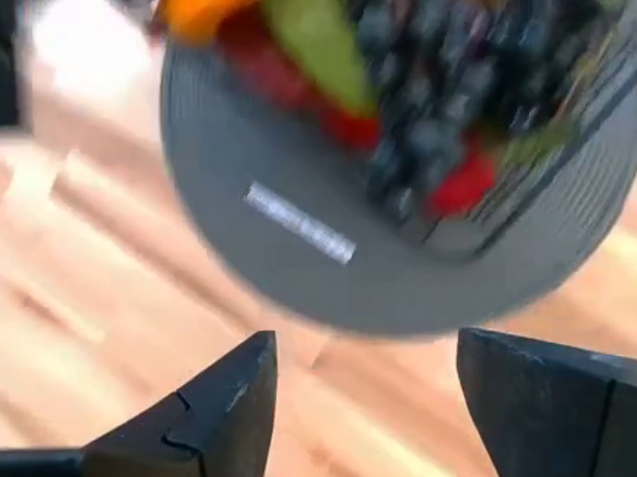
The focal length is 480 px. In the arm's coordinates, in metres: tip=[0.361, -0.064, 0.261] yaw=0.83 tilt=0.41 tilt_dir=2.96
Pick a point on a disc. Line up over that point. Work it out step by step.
Disc: pixel (390, 288)
Going straight down, the gripper lands at: (419, 287)
Offset right in the image ≈ -0.022 m
Offset up in the image ≈ -0.001 m
Image right, in the arm's axes = (cos(yaw), sin(yaw)) = (cos(0.83), sin(0.83)) = (0.675, 0.738)
Image up, in the arm's axes = (-sin(yaw), cos(yaw)) = (-0.738, 0.675)
Move = offset right · image right + offset up · image up = -0.022 · (0.675, 0.738) + (-0.001) · (-0.738, 0.675) = (-0.014, -0.017) m
Goal = tip + move = (0.361, -0.064) + (-0.014, -0.017) = (0.347, -0.081) m
Length of the move = √((-0.014)² + (-0.017)²) = 0.022 m
Lined up to begin with (within 0.02 m)? 0.022 ≥ 0.02, so no
